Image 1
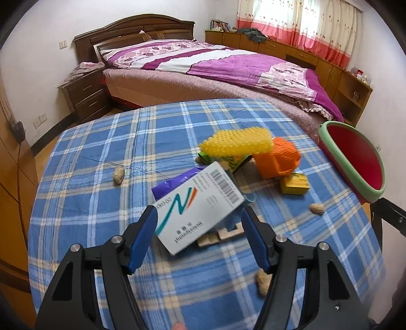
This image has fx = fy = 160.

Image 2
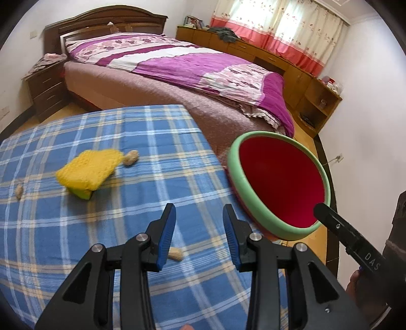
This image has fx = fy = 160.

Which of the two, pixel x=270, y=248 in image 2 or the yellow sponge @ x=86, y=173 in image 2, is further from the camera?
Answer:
That would be the yellow sponge @ x=86, y=173 in image 2.
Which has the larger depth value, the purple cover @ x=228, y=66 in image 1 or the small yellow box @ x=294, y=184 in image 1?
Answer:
It's the purple cover.
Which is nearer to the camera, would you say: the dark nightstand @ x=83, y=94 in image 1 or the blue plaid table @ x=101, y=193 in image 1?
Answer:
That would be the blue plaid table.
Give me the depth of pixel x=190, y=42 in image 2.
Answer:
Around 233.8 centimeters.
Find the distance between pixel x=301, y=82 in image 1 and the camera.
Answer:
The depth is 77.1 centimeters.
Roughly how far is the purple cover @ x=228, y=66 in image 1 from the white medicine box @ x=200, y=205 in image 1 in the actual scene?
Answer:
86.9 centimeters or so.
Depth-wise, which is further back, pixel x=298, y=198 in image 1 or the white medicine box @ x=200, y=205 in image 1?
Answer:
Pixel x=298, y=198 in image 1 is the more distant one.
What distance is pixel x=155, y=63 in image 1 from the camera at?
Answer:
It's about 94.7 centimeters away.
